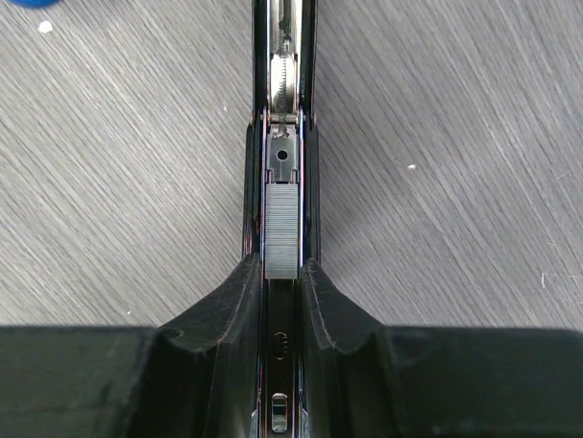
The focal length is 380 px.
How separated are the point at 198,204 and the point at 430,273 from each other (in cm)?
12.2

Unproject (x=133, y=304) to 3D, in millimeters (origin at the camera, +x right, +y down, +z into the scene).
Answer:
(-79, 43, 187)

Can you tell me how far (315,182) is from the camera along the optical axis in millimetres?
155

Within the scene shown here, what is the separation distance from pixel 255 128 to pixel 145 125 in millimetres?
57

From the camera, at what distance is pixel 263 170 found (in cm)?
14.0

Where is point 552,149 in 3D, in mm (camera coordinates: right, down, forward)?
(127, -34, 182)

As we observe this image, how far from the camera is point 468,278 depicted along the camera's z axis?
0.195 meters

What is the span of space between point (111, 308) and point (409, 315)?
153mm

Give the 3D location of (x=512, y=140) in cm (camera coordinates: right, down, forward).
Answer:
(10.6, -3.8, 18.0)

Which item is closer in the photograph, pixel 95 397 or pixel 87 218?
pixel 95 397

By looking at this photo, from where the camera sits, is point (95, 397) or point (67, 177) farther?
point (67, 177)

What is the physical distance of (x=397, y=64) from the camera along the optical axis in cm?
17.0

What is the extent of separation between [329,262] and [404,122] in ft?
0.249

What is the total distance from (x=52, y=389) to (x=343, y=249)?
0.163m

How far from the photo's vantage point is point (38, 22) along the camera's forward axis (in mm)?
157

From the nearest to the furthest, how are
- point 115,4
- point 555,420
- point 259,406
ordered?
point 555,420 → point 259,406 → point 115,4

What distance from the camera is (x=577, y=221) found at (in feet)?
0.628

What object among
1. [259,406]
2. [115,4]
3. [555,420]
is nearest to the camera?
[555,420]

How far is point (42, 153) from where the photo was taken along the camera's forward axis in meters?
0.168

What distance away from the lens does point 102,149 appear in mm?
170

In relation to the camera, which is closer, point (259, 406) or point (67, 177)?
point (259, 406)

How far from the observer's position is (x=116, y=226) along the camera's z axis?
178 millimetres

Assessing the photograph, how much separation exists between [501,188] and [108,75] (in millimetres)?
192
